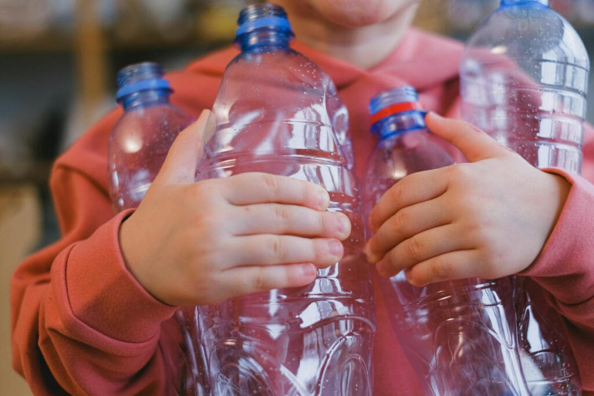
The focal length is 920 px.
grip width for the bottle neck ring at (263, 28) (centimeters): 3.0
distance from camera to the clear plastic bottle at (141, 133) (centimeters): 54.8
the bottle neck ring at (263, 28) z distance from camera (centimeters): 51.0
